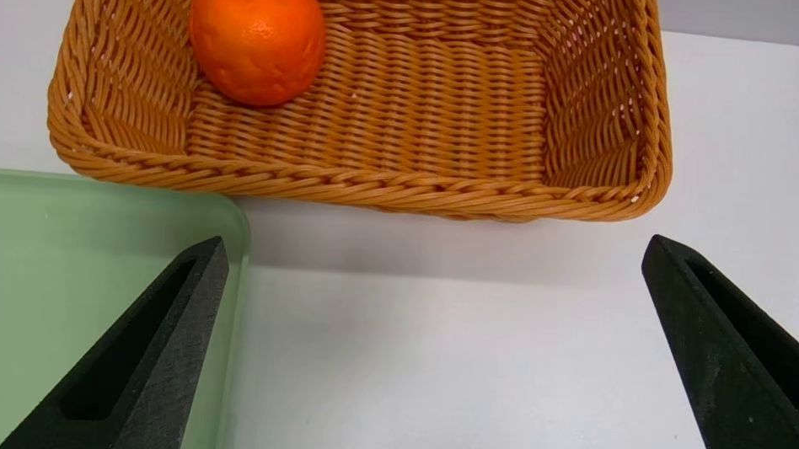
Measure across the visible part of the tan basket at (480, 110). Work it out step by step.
Actual size ≈ 29.6 cm
Opposite edges: (49, 96), (665, 96)
Size in pixels = 665 - 49 = 616 px
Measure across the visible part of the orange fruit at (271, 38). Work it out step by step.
Actual size ≈ 7.2 cm
Opposite edges: (190, 38), (324, 38)
Size in pixels = 324 - 190 = 134 px
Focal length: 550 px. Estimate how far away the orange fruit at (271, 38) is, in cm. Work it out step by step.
Depth = focal length × actual size / size in pixels = 550 × 7.2 / 134 = 29.6 cm
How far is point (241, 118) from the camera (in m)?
0.34
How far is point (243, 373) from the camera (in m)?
0.31
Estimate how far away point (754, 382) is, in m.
0.08
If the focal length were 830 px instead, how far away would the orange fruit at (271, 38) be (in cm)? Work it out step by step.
Depth = focal length × actual size / size in pixels = 830 × 7.2 / 134 = 44.6 cm
